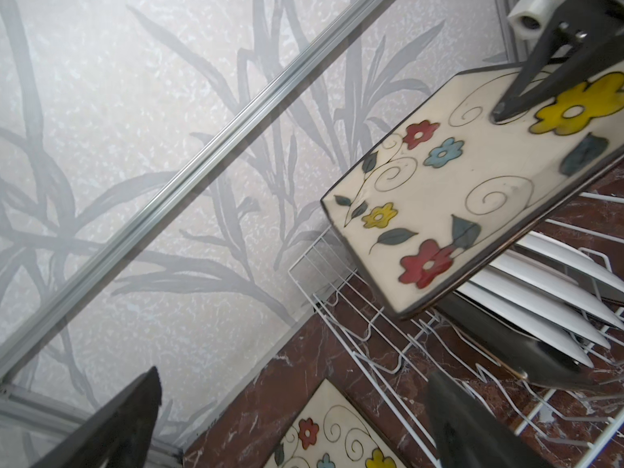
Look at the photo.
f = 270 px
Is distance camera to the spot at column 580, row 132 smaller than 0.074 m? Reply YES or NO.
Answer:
NO.
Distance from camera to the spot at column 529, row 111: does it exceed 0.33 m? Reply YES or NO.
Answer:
NO.
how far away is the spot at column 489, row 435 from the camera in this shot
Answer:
0.069 m.
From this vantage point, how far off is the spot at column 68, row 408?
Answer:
0.478 m.
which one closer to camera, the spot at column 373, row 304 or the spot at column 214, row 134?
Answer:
The spot at column 214, row 134.
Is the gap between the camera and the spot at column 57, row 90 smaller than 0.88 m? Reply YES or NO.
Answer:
YES.
